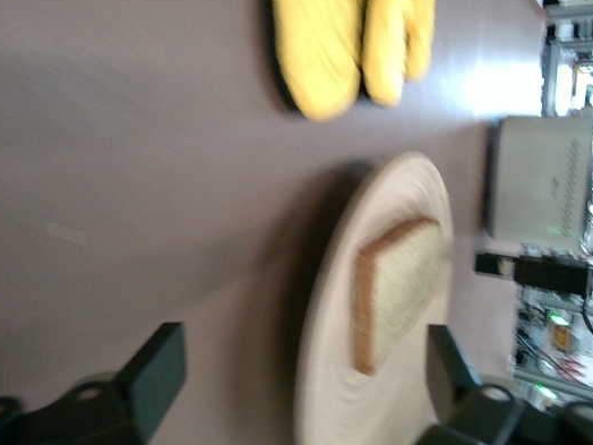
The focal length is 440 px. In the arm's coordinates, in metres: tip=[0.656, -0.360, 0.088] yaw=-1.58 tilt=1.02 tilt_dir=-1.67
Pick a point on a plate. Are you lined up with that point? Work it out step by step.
Plate: pixel (347, 411)
Spot straight below the gripper: (152, 303)
Gap right in the picture ~ 0.166 m
Gap up in the picture ~ -0.161 m
Picture right, in the arm's axes = (cos(yaw), sin(yaw)) = (cos(-1.58), sin(-1.58)) = (-0.009, -1.000)
Picture up, in the arm's axes = (-sin(yaw), cos(yaw)) = (1.000, -0.009)
Move = gap right * picture right + gap up * picture up = 0.166 * (-0.009, -1.000) + (-0.161) * (1.000, -0.009) = (-0.162, -0.165) m
Target = tip + move = (0.656, -0.360) + (-0.162, -0.165) = (0.494, -0.525) m
Distance to move = sqrt((-0.162)**2 + (-0.165)**2) = 0.231 m
Lined up (within 0.02 m)? 0.231 >= 0.02, so no
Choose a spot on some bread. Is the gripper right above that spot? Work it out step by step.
Bread: pixel (398, 264)
Spot straight below the gripper: (152, 303)
Gap right in the picture ~ 0.215 m
Gap up in the picture ~ -0.041 m, ignoring height (the point only appears above the landing spot because of the viewpoint)
Picture right, in the arm's axes = (cos(yaw), sin(yaw)) = (cos(-1.58), sin(-1.58)) = (-0.009, -1.000)
Picture up, in the arm's axes = (-sin(yaw), cos(yaw)) = (1.000, -0.009)
Move = gap right * picture right + gap up * picture up = 0.215 * (-0.009, -1.000) + (-0.041) * (1.000, -0.009) = (-0.043, -0.215) m
Target = tip + move = (0.656, -0.360) + (-0.043, -0.215) = (0.613, -0.575) m
Distance to move = sqrt((-0.043)**2 + (-0.215)**2) = 0.219 m
Lined up (within 0.02 m)? 0.219 >= 0.02, so no
